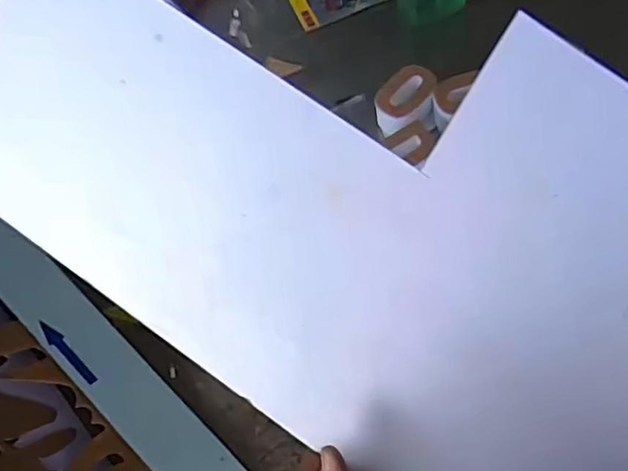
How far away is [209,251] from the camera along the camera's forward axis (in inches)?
17.36

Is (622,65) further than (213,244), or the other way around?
(622,65)

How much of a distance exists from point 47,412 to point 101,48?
4.016ft

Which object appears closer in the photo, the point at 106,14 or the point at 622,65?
the point at 106,14

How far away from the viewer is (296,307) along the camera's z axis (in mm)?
422

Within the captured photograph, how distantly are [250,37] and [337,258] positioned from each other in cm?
53.4

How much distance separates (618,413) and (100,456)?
1.296 m

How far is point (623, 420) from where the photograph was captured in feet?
1.142

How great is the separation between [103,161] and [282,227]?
150mm

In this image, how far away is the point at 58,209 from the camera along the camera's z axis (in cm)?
48.8

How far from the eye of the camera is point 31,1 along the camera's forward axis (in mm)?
456

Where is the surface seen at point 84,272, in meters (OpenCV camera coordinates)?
(-0.178, 0.034, 0.486)

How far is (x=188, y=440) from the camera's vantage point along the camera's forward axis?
1.345m

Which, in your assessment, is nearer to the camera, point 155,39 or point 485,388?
point 485,388

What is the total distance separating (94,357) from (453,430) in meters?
1.302

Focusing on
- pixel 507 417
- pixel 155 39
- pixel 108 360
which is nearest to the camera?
pixel 507 417

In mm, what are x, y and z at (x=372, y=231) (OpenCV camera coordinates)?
(42, -1, 392)

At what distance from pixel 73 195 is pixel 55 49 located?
103 mm

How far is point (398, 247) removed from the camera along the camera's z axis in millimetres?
388

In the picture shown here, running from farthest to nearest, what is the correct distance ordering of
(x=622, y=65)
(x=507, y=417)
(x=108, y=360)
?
1. (x=108, y=360)
2. (x=622, y=65)
3. (x=507, y=417)

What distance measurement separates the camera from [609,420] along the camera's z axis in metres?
0.351

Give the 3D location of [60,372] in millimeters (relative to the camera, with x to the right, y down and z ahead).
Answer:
(-624, 358, 1504)

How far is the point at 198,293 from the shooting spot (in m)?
0.448
